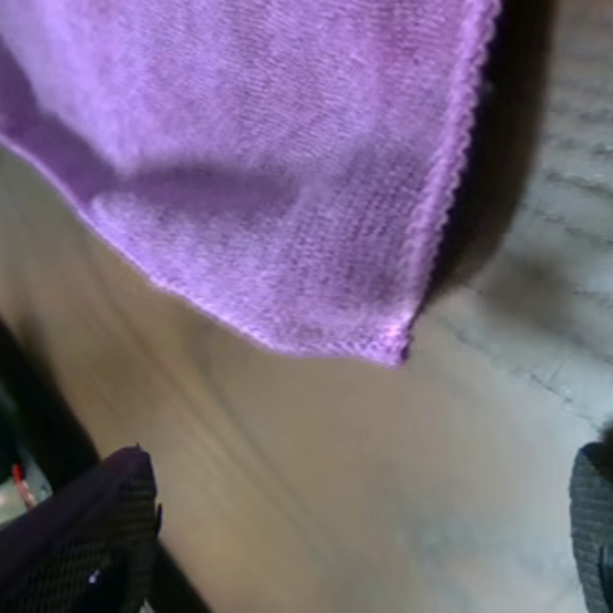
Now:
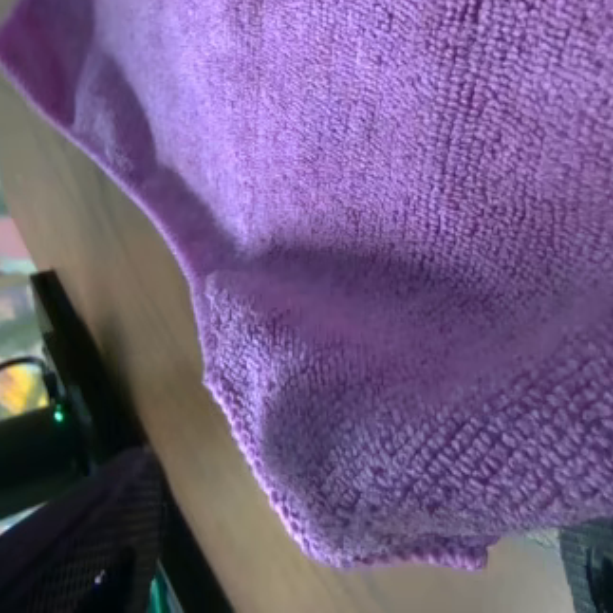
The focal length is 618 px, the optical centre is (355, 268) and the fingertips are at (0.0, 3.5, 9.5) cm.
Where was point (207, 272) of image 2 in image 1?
[91, 196]
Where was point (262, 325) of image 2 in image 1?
[155, 220]
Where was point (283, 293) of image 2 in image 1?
[161, 191]
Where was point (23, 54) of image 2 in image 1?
out of view
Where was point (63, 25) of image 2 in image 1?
out of view
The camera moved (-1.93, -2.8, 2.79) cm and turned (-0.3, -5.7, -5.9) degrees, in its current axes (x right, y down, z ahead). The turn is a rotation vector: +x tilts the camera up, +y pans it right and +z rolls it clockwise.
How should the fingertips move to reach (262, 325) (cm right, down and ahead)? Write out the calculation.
Same point in image 1: (155, 220)
Lens distortion: small
Corrected for the turn = (155, 220) rotated by (0.3, 5.7, 5.9) degrees = (227, 201)
Shift in y = 201 - 325 = -124 px
Pixels from centre = 201 - 268 = -67 px
Depth = (focal length · move down - pixels from centre · move ahead) / shift = (618 · (-2.8) - (-67) · 2.79) / (-124) = (-1730.4 - (-186.93)) / (-124) = -1543.47 / (-124) = 12.4 cm
Right of the camera = (x - centre x) · depth / focal length = (262 - 355) · 12.4 / 618 = -1.9 cm
Down from the camera = (y - centre y) · depth / focal length = (325 - 268) · 12.4 / 618 = 1.1 cm
Offset = (right, down, depth) - fingertips = (-1.9, 1.1, 12.4) - (0.0, 3.5, 9.5) = (-1.9, -2.4, 2.9) cm
Would the fingertips close on that exact spot? no
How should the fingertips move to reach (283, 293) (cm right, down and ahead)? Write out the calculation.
Same point in image 1: (161, 191)
Lens distortion: small
Corrected for the turn = (161, 191) rotated by (0.3, 5.7, 5.9) degrees = (235, 174)
Shift in y = 174 - 293 = -119 px
Pixels from centre = 174 - 268 = -94 px
Depth = (focal length · move down - pixels from centre · move ahead) / shift = (618 · (-2.8) - (-94) · 2.79) / (-119) = (-1730.4 - (-262.26)) / (-119) = -1468.14 / (-119) = 12.3 cm
Right of the camera = (x - centre x) · depth / focal length = (283 - 355) · 12.3 / 618 = -1.4 cm
Down from the camera = (y - centre y) · depth / focal length = (293 - 268) · 12.3 / 618 = 0.5 cm
Offset = (right, down, depth) - fingertips = (-1.4, 0.5, 12.3) - (0.0, 3.5, 9.5) = (-1.4, -3.0, 2.8) cm
Would the fingertips close on that exact spot? no
